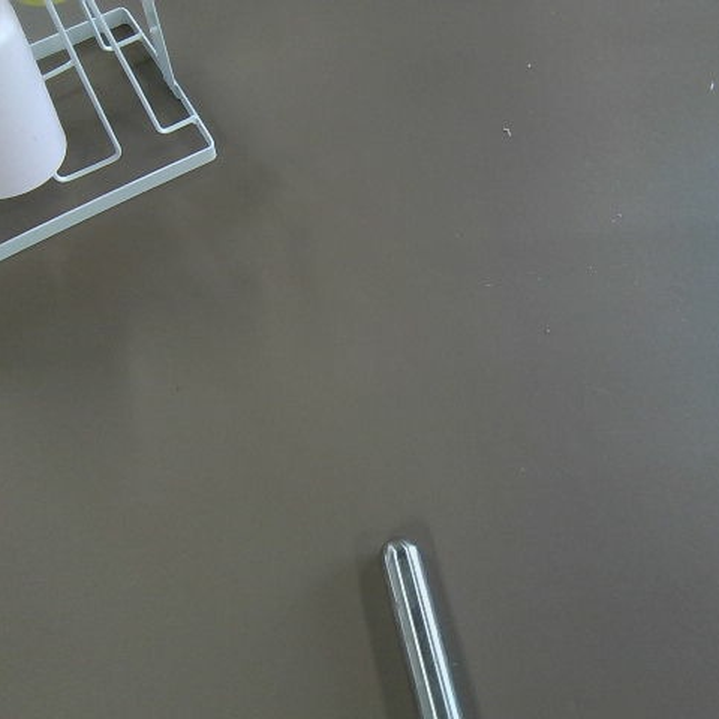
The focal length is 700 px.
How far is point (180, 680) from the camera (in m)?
0.379
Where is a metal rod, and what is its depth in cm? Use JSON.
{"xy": [417, 617], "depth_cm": 39.1}
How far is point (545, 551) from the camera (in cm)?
42.2
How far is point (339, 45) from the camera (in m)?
0.514
